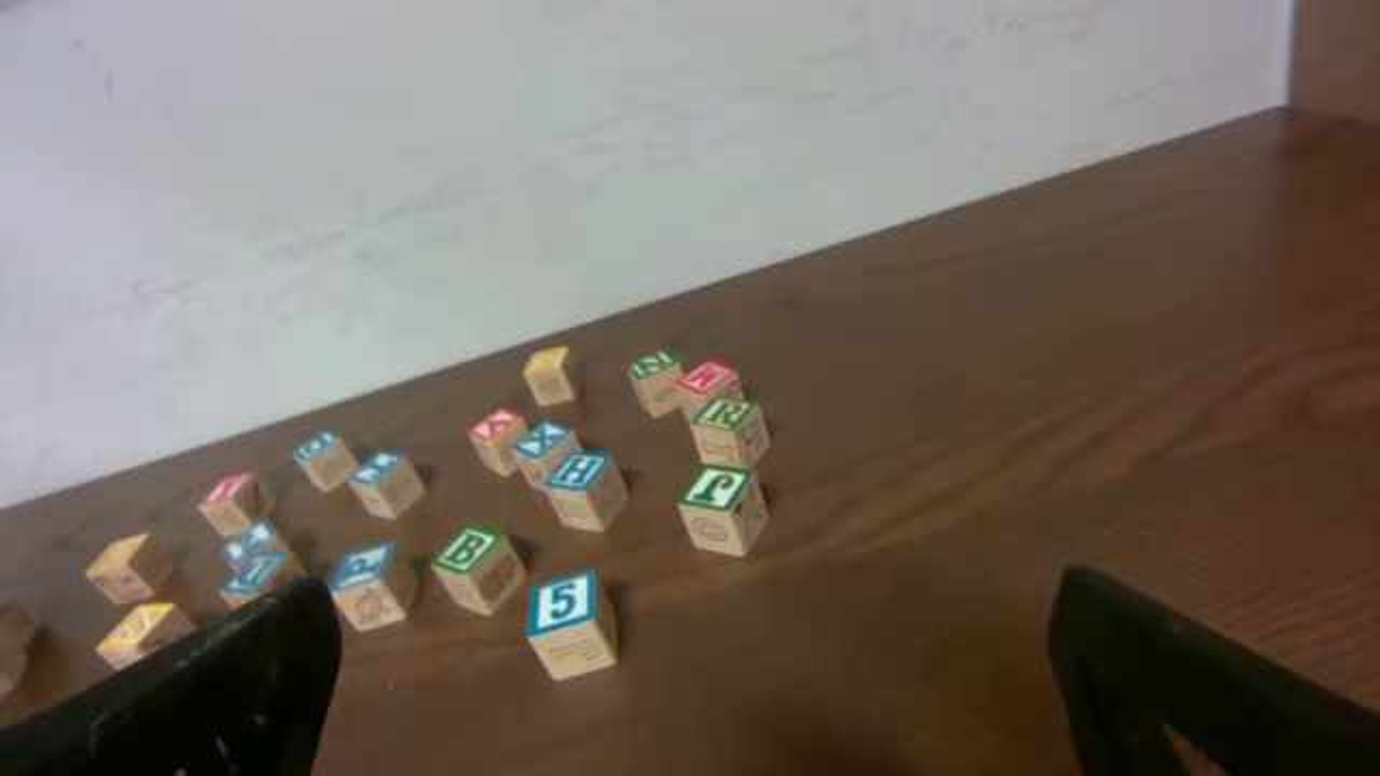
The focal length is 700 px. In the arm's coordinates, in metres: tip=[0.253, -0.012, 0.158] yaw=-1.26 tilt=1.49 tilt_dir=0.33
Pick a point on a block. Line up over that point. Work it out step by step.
Block: pixel (572, 626)
Going straight down, the gripper lands: below the image
Error right in the image ≈ -0.090 m
Error up in the image ≈ 0.137 m
Image right, in the arm's axes = (cos(yaw), sin(yaw)) = (cos(-1.26), sin(-1.26)) = (0.306, -0.952)
Image up, in the arm's axes = (-sin(yaw), cos(yaw)) = (0.952, 0.306)
Move = error right × image right + error up × image up = -0.090 × (0.306, -0.952) + 0.137 × (0.952, 0.306) = (0.103, 0.128) m
Goal = tip + move = (0.253, -0.012) + (0.103, 0.128) = (0.356, 0.116) m
Distance to move = √(0.103² + 0.128²) = 0.164 m
Lined up already (within 0.02 m)? 0.164 ≥ 0.02, so no
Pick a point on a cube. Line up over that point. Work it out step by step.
Cube: pixel (721, 503)
Going straight down, the gripper lands: below the image
Error right in the image ≈ -0.024 m
Error up in the image ≈ 0.190 m
Image right, in the arm's axes = (cos(yaw), sin(yaw)) = (cos(-1.26), sin(-1.26)) = (0.306, -0.952)
Image up, in the arm's axes = (-sin(yaw), cos(yaw)) = (0.952, 0.306)
Move = error right × image right + error up × image up = -0.024 × (0.306, -0.952) + 0.190 × (0.952, 0.306) = (0.174, 0.081) m
Goal = tip + move = (0.253, -0.012) + (0.174, 0.081) = (0.427, 0.069) m
Distance to move = √(0.174² + 0.081²) = 0.192 m
Lined up already (within 0.02 m)? 0.192 ≥ 0.02, so no
